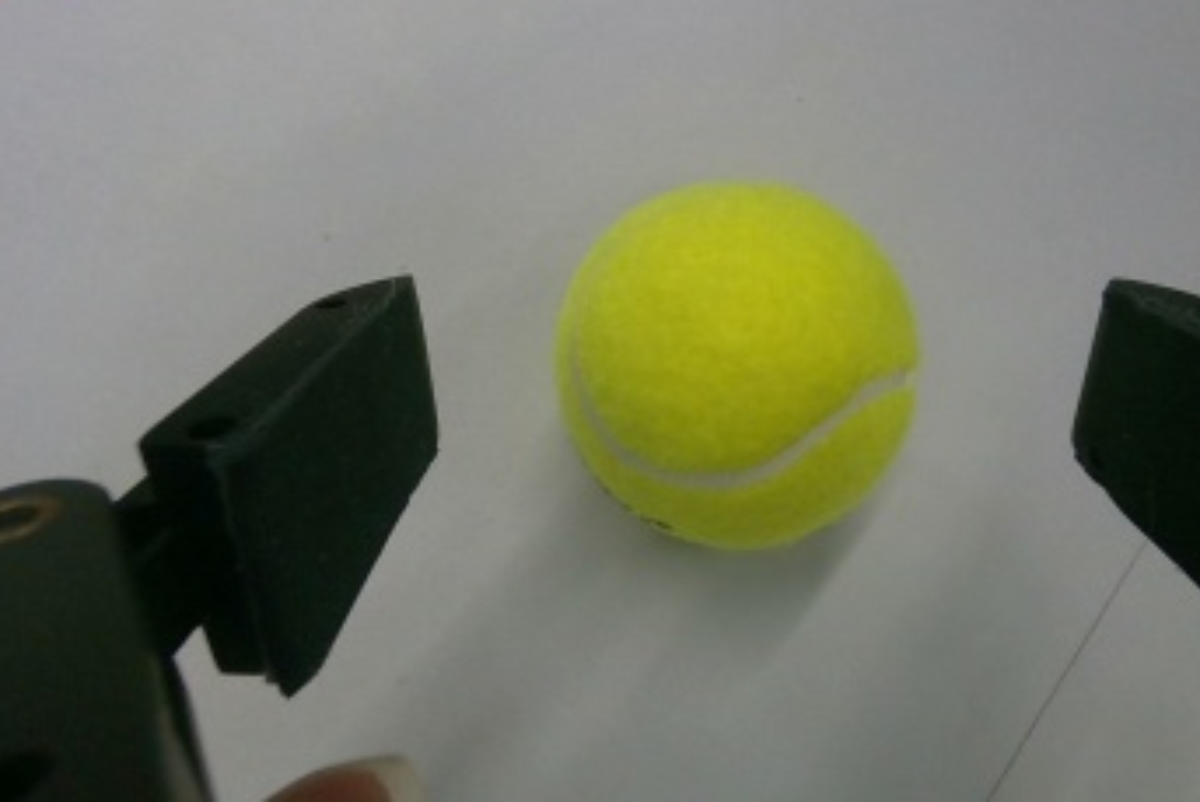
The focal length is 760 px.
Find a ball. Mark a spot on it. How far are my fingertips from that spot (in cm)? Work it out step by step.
Where the fingertips would meet: at (740, 349), depth ≈ 10.8 cm
Ball: at (739, 365), depth ≈ 11.0 cm
Forward = object depth - fingertip depth = 11.0 - 10.8 = 0.2 cm
Right of the fingertips ≈ 0.0 cm
Down from the fingertips ≈ 0.2 cm
Total distance = sqrt(forward^2 + right^2 + down^2) = sqrt(0.2^2 + 0.0^2 + 0.2^2) = 0.3 cm
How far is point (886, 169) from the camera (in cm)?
20.6
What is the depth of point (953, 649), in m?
0.160
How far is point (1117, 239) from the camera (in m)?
0.208
